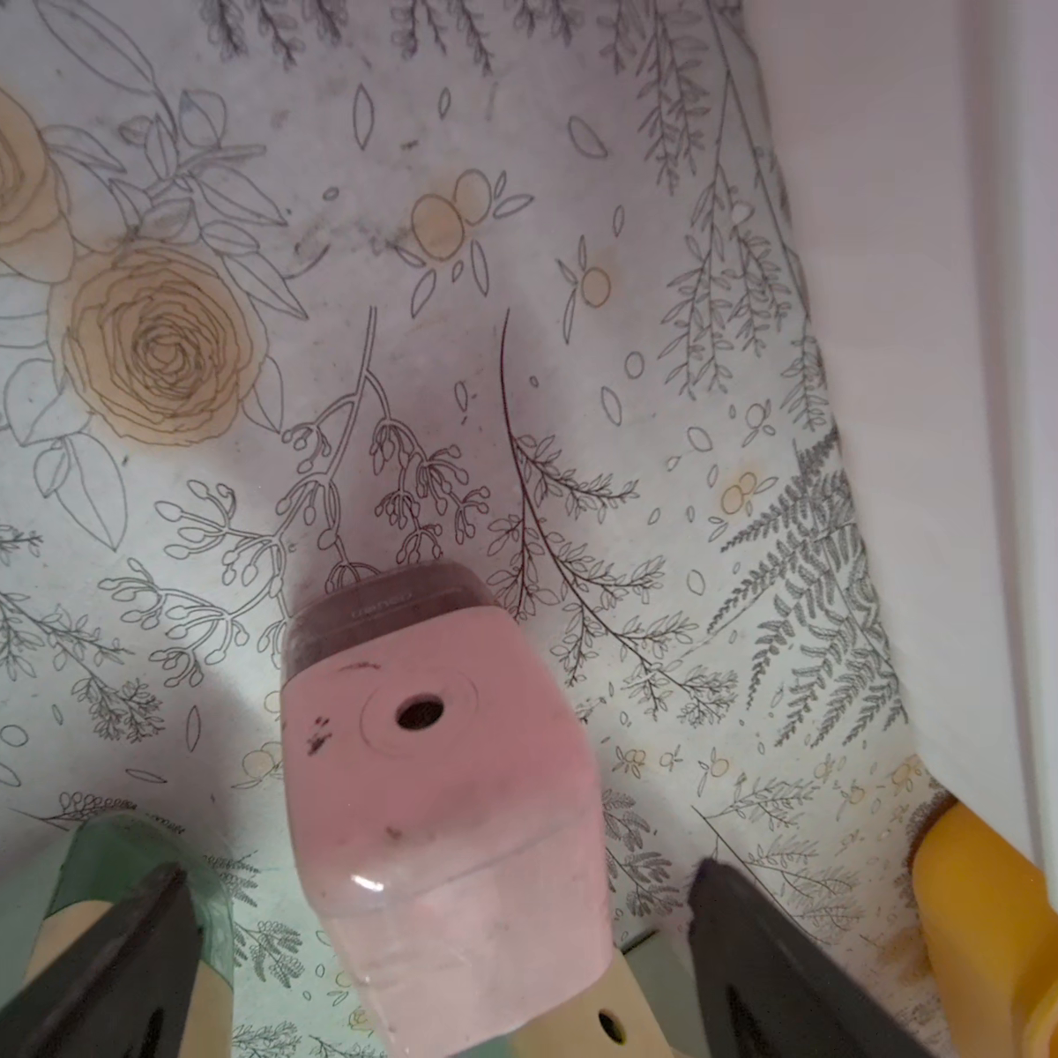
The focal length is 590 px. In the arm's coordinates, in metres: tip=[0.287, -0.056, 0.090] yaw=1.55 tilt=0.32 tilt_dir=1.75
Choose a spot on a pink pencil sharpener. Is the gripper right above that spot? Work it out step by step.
Pink pencil sharpener: pixel (439, 762)
Going straight down, the gripper lands at: (443, 858)
Offset right in the picture ~ 0.002 m
Offset up in the picture ~ 0.011 m
Picture right, in the arm's axes = (cos(yaw), sin(yaw)) = (cos(1.55), sin(1.55)) = (0.021, 1.000)
Picture up, in the arm's axes = (-sin(yaw), cos(yaw)) = (-1.000, 0.021)
Move = offset right * picture right + offset up * picture up = 0.002 * (0.021, 1.000) + 0.011 * (-1.000, 0.021) = (-0.011, 0.002) m
New position = tip + move = (0.287, -0.056) + (-0.011, 0.002) = (0.276, -0.054) m
Distance to move = sqrt((-0.011)**2 + 0.002**2) = 0.011 m
Lined up (within 0.02 m)? 0.011 < 0.02, so yes
